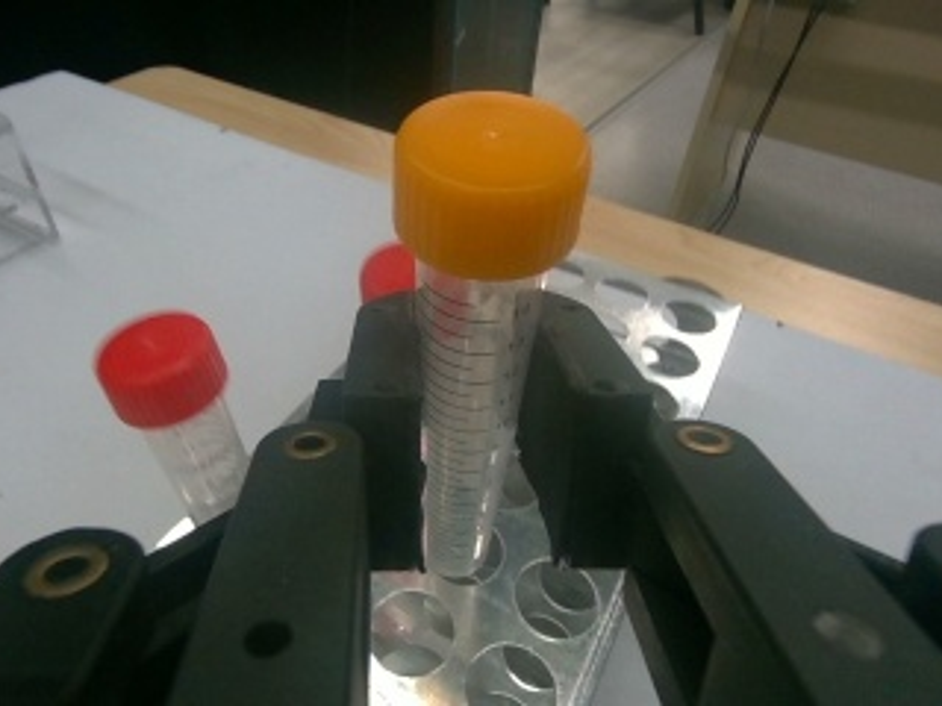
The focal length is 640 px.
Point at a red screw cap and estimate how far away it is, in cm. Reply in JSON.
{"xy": [160, 369], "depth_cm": 10.8}
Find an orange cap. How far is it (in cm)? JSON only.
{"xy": [460, 183], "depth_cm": 6.3}
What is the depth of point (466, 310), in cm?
7.7
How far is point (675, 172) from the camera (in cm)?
190.3
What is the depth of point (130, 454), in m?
0.259
